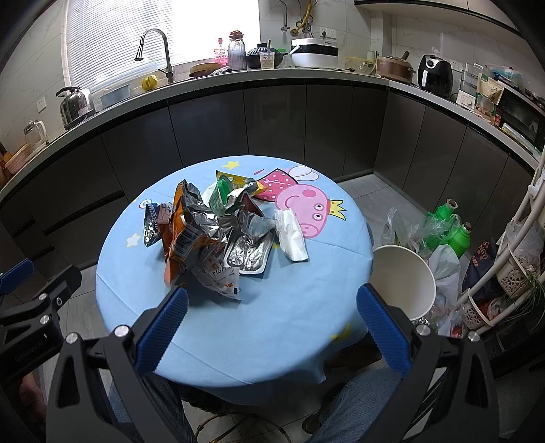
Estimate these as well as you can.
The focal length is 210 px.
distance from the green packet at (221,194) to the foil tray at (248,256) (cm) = 10.6
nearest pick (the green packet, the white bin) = green packet
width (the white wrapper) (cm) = 4.3
